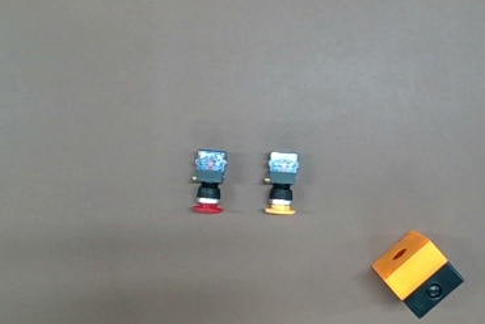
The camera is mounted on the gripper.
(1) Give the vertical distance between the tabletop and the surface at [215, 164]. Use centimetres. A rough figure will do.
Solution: 3 centimeters
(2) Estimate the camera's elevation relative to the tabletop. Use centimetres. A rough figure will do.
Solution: 65 centimeters
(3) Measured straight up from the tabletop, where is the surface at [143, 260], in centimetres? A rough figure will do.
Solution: 0 centimeters
